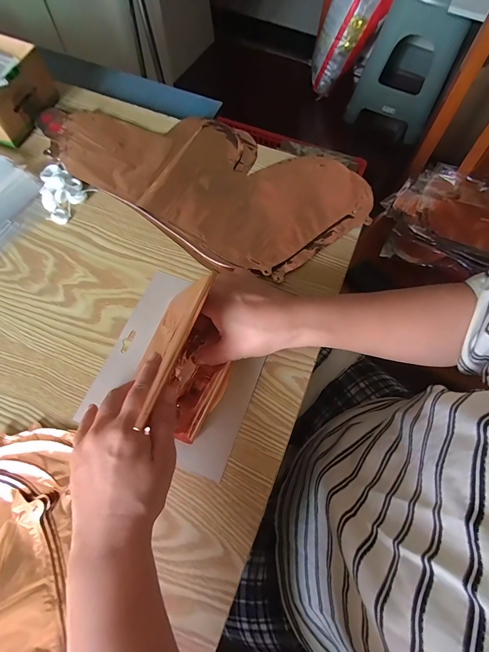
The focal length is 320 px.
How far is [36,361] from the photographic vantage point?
1.176 ft

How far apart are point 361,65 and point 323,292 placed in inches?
84.91

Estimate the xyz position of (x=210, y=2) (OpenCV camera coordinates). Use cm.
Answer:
(-20.1, -190.0, 189.4)

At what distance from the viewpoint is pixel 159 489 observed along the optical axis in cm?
23.8

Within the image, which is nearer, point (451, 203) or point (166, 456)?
point (166, 456)

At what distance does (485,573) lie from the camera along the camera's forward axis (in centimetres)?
17.8

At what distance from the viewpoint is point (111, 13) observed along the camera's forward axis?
0.908 m

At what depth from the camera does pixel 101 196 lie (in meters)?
0.444

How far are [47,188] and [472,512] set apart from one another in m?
0.557

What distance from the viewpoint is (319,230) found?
42.9 centimetres

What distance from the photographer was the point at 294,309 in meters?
0.302

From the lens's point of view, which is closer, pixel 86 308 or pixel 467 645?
pixel 467 645

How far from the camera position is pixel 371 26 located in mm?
1590

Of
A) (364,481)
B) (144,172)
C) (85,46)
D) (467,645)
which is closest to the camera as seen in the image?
(467,645)

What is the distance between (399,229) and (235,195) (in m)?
0.467

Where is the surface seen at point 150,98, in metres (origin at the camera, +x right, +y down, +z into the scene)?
(-0.160, -0.388, 0.551)

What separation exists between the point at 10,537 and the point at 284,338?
12.24 inches

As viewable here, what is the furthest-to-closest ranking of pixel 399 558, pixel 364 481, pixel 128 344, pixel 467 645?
pixel 128 344, pixel 364 481, pixel 399 558, pixel 467 645

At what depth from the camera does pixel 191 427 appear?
0.326 m

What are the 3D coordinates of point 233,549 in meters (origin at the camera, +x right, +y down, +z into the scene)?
(-0.010, 0.203, 0.293)

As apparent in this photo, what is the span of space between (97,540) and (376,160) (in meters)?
2.098

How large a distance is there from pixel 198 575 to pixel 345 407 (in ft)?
1.072

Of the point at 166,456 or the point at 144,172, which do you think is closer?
the point at 166,456
